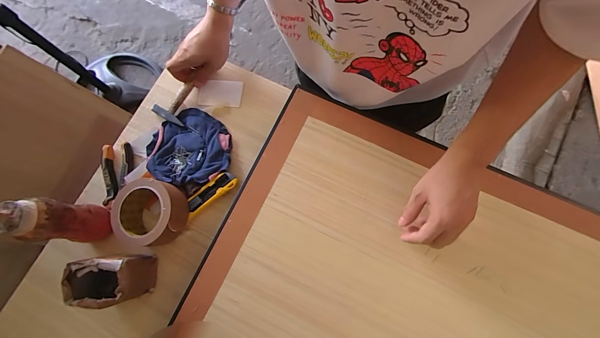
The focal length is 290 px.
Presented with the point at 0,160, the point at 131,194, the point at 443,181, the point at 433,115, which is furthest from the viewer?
the point at 0,160

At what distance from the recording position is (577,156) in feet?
4.289

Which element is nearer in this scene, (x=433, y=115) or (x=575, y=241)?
(x=575, y=241)

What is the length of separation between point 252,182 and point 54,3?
1.948 m

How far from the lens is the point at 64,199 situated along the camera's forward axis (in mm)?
877

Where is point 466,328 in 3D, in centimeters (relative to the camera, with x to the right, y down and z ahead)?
(23.5, 22.5, 41.0)

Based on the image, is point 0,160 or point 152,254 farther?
point 0,160

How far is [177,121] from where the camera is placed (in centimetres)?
53.2

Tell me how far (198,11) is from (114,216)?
1.413 m

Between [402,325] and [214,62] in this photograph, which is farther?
[214,62]

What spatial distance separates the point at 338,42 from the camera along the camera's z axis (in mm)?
334

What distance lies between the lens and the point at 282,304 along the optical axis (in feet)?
1.454

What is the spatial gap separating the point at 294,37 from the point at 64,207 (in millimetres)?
402

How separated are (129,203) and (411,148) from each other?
47.8 centimetres

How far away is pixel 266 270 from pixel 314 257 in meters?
0.076

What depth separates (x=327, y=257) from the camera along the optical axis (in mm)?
452

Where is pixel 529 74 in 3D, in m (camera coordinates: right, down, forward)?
(0.255, -0.106, 0.323)

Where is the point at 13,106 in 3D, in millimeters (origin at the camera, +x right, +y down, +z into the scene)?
(-808, -176, 817)

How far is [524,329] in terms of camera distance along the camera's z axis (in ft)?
1.299

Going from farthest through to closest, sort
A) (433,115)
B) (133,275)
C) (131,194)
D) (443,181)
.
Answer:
(433,115), (131,194), (133,275), (443,181)

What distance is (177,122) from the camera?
53.3 centimetres

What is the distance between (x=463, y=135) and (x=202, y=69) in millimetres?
443

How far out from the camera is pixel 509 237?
43.1cm
